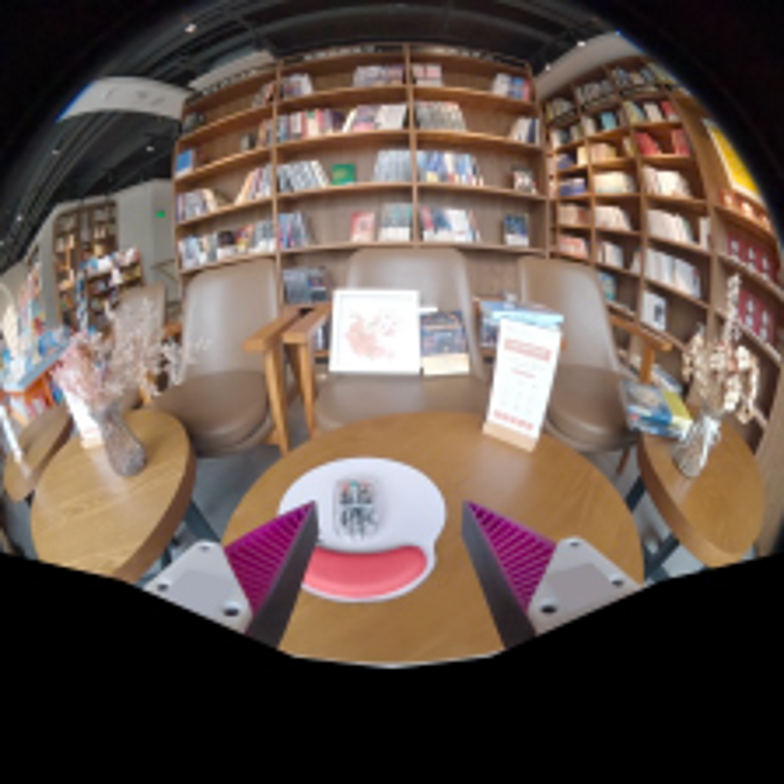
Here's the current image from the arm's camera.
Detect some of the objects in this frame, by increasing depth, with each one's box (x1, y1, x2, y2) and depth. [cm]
round wooden side table: [224, 413, 644, 662]; 42.0 cm
white sign stand: [483, 318, 560, 452]; 46.9 cm
brown leather chair: [518, 256, 668, 452]; 81.7 cm
brown leather chair: [150, 259, 298, 458]; 90.3 cm
book: [420, 312, 469, 374]; 101.7 cm
white picture frame: [329, 290, 420, 374]; 103.7 cm
brown leather chair: [284, 248, 490, 434]; 105.6 cm
book: [332, 164, 357, 186]; 165.1 cm
book: [504, 214, 528, 248]; 175.3 cm
book: [350, 210, 374, 242]; 190.2 cm

